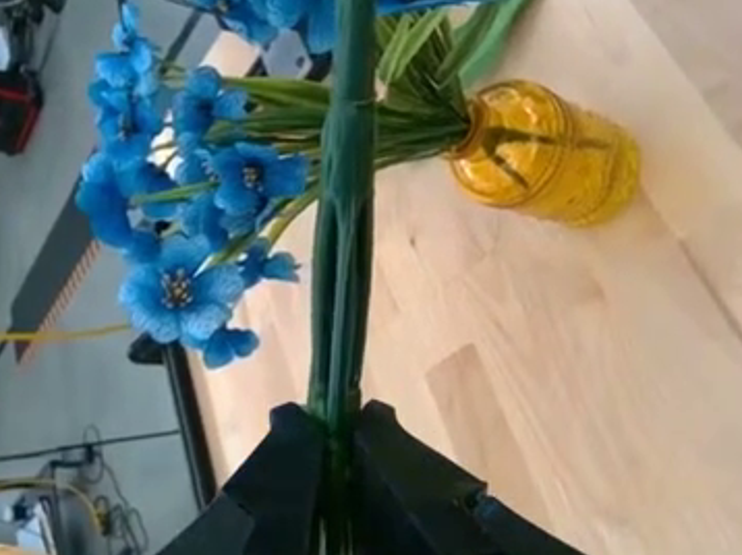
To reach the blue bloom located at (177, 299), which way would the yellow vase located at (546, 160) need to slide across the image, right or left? left
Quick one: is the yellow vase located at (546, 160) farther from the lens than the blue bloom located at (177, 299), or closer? farther
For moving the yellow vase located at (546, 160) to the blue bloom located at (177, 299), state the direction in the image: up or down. down
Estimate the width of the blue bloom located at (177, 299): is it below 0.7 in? No.
